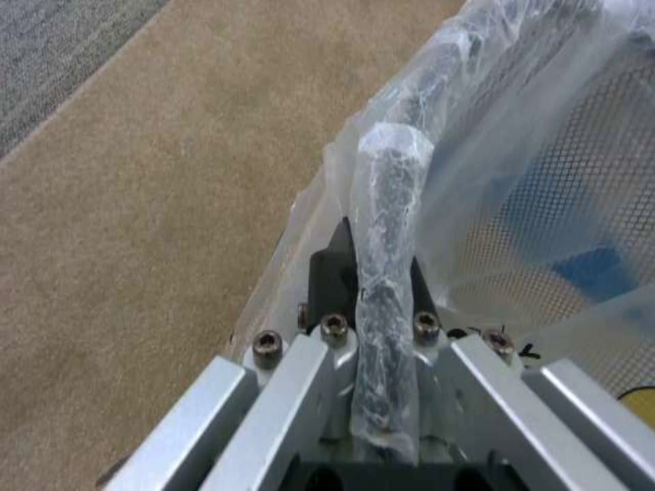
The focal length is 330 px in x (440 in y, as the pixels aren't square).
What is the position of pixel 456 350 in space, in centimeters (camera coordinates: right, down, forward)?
(3.3, 2.0, 8.4)

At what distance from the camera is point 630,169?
0.567 ft

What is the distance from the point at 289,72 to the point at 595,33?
1.633 ft

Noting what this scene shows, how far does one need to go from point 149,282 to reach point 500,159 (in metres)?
0.362

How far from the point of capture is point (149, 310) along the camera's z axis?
0.362 m

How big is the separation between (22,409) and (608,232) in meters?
0.475

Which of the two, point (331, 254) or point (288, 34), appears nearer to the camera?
point (331, 254)

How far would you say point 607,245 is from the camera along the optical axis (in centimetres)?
19.8

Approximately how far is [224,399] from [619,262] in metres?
0.236

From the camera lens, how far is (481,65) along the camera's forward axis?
12.1cm

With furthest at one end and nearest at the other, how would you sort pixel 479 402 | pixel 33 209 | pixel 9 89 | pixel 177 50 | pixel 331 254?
pixel 177 50 → pixel 9 89 → pixel 33 209 → pixel 331 254 → pixel 479 402

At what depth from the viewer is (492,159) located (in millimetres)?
184

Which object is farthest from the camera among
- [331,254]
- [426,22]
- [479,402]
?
[426,22]

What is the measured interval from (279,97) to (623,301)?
480 mm

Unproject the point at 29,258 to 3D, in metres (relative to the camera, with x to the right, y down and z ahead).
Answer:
(-0.318, 0.009, 0.344)

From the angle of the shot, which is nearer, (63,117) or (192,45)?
(63,117)

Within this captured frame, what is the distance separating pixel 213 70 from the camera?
1.708 ft

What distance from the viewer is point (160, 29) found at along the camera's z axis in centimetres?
51.9

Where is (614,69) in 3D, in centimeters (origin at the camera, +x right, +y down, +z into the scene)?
(13.2, -6.2, 15.1)

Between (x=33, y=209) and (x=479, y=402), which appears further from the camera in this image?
(x=33, y=209)

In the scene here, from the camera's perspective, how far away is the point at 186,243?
15.90 inches

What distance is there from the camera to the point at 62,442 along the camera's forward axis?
0.297 meters

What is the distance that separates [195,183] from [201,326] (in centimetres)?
14.9
